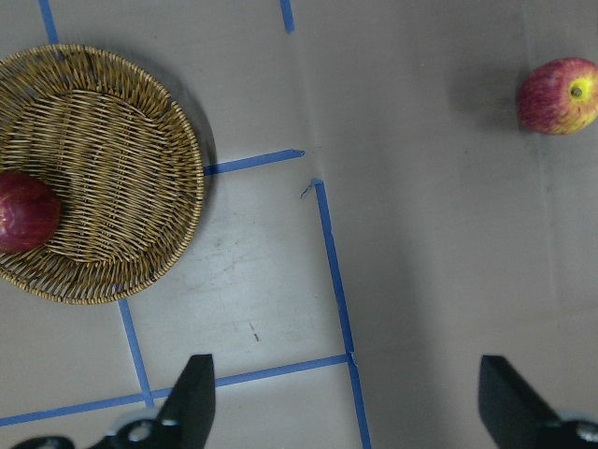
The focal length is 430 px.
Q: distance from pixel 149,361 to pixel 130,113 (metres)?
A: Around 0.272 m.
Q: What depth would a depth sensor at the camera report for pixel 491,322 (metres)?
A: Around 0.487 m.
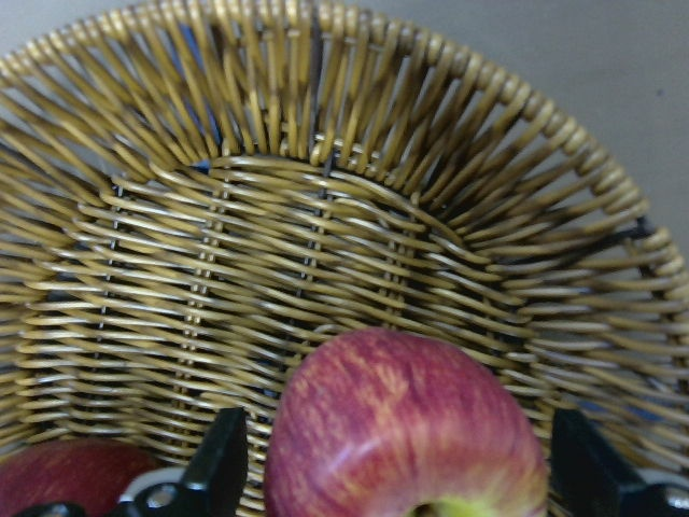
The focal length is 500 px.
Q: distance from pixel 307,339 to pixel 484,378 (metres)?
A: Around 0.068 m.
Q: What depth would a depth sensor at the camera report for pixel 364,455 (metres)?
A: Around 0.098 m.
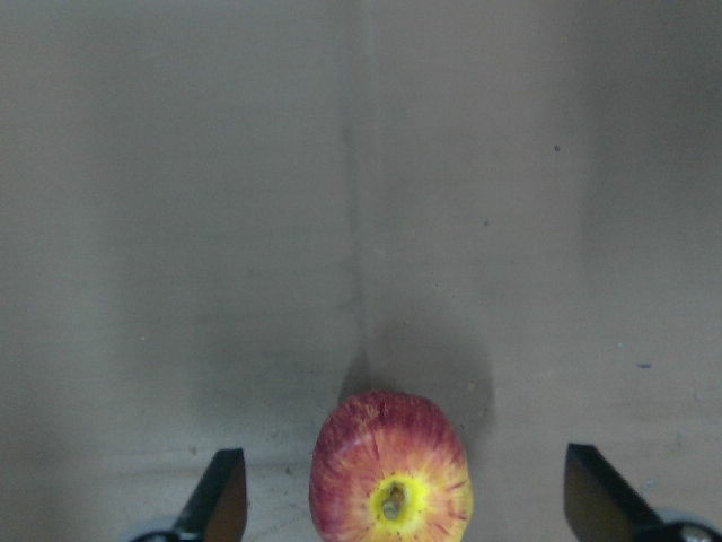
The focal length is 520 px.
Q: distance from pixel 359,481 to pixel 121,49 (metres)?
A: Around 0.218 m.
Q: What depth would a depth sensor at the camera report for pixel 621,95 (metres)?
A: Around 0.242 m.
